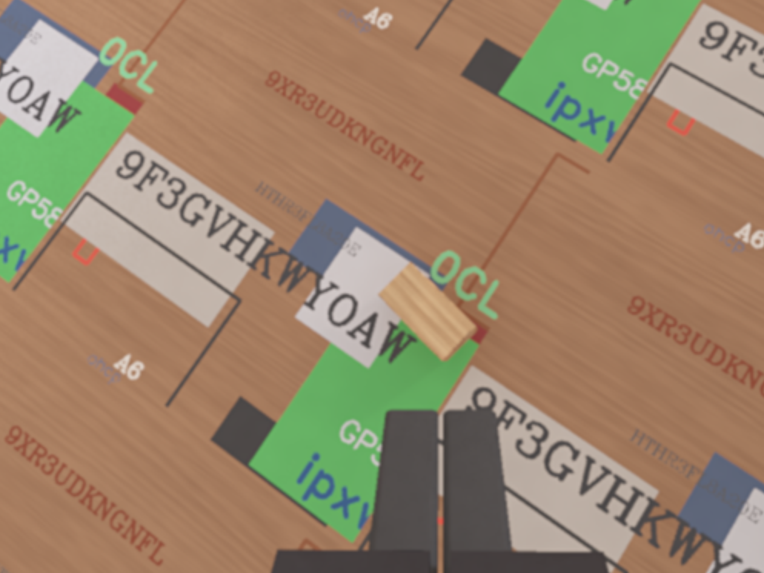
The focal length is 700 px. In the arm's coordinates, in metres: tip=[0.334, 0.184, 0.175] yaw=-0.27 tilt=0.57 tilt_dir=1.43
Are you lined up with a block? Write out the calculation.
Block: at (428, 312)
Where the gripper would land: (476, 388)
Gap right in the image ≈ -0.022 m
Gap up in the image ≈ 0.035 m
Image right, in the arm's axes = (cos(yaw), sin(yaw)) = (cos(-0.27), sin(-0.27)) = (0.964, -0.267)
Image up, in the arm's axes = (-sin(yaw), cos(yaw)) = (0.267, 0.964)
Move = gap right × image right + gap up × image up = -0.022 × (0.964, -0.267) + 0.035 × (0.267, 0.964) = (-0.012, 0.040) m
Goal = tip + move = (0.334, 0.184) + (-0.012, 0.040) = (0.322, 0.224) m
Distance to move = √((-0.012)² + 0.040²) = 0.042 m
Lined up (within 0.02 m)? 0.042 ≥ 0.02, so no
